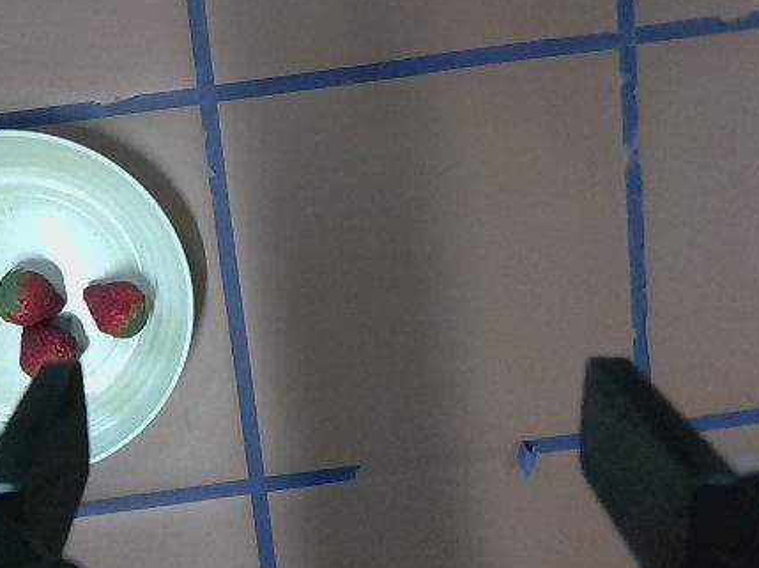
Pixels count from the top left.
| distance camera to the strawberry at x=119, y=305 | 0.45m |
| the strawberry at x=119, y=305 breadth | 0.03m |
